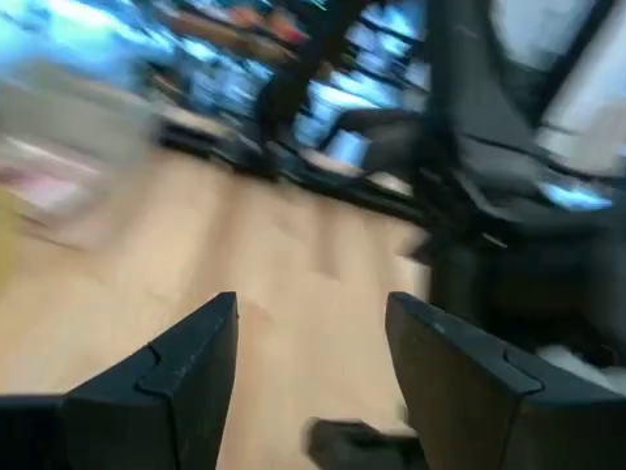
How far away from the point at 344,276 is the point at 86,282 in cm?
28.3

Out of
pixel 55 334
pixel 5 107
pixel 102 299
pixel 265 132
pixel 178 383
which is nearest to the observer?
pixel 178 383

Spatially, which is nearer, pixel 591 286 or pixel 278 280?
pixel 591 286

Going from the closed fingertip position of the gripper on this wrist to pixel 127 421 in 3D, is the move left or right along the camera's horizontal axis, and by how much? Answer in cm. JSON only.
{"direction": "left", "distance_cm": 2.1}

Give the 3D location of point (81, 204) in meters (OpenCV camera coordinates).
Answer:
(-0.253, -0.034, 0.442)

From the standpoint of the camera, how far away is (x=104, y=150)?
500 mm

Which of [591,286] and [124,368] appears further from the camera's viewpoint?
[591,286]

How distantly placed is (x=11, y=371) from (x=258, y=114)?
1.530 feet

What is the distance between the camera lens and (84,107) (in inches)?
18.51

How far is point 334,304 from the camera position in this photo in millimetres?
459

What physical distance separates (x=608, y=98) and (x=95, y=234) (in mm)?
3221

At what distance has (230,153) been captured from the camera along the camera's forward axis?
64.3cm

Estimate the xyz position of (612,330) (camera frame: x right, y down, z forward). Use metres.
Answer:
(0.117, 0.038, 0.174)

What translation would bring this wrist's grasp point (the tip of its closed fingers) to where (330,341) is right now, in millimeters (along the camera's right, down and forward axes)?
(15, 83, 300)

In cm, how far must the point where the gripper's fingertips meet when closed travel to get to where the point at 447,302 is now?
14.1

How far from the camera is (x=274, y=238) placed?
0.53 m

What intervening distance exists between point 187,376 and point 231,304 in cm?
3.3

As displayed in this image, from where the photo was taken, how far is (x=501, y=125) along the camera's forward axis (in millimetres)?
279

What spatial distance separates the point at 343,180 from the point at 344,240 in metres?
0.15

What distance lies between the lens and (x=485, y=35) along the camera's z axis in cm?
30.1

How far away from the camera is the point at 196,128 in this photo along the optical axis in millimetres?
699

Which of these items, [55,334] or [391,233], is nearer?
[55,334]

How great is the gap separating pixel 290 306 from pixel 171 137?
0.36 meters

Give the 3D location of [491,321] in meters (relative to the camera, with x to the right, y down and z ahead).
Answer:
(0.089, 0.044, 0.218)

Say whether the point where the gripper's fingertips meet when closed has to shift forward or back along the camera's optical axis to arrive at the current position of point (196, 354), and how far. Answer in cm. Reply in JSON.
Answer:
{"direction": "back", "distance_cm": 4.1}

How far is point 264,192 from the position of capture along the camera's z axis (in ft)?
2.04

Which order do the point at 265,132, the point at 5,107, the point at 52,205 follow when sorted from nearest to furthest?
the point at 52,205 → the point at 5,107 → the point at 265,132
